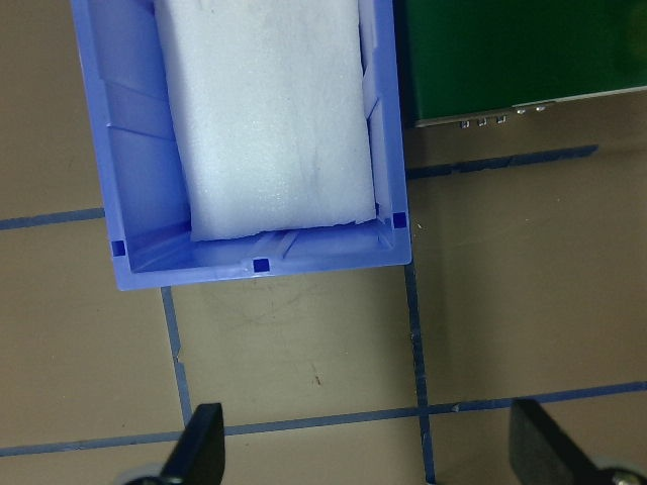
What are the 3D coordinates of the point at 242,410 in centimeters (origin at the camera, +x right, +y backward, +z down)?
(-8.8, -47.9, 17.3)

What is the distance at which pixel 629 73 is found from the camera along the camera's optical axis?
355mm

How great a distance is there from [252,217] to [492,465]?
353 mm

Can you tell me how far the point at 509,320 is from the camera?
18.07 inches

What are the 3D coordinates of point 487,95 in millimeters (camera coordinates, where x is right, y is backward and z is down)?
(123, -360, -113)

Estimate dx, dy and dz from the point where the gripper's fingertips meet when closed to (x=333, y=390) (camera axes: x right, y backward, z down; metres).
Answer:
(-0.007, -0.313, 0.092)

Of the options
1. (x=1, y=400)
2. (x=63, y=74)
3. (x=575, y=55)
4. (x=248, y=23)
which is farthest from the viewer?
(x=1, y=400)

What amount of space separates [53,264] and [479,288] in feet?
1.375

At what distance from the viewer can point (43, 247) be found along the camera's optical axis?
458 millimetres

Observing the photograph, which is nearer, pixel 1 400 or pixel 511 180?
pixel 511 180

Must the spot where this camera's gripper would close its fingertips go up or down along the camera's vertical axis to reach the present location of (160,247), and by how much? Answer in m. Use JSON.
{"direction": "up", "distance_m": 0.054}

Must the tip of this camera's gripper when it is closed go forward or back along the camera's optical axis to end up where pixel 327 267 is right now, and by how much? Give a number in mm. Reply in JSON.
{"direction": "forward", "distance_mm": 153}

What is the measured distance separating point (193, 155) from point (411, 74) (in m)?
0.196

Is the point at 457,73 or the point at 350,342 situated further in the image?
the point at 350,342

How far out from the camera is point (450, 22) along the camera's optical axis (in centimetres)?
35.4

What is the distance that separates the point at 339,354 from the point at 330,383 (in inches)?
1.28

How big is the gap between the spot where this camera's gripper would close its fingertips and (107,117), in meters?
0.255

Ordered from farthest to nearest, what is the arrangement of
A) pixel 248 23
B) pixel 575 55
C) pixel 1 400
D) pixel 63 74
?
1. pixel 1 400
2. pixel 63 74
3. pixel 248 23
4. pixel 575 55

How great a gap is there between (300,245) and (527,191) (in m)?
0.229

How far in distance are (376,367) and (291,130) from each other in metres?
0.245

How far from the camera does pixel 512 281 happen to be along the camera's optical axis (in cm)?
45.3

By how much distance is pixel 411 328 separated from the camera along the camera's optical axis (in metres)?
0.462

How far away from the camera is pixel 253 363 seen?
471mm

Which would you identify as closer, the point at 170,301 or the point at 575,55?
the point at 575,55

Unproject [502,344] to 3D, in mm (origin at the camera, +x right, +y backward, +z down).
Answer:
(173, -463, 101)

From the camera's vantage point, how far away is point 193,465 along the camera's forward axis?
11.5cm

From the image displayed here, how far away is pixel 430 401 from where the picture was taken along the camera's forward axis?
47.3 centimetres
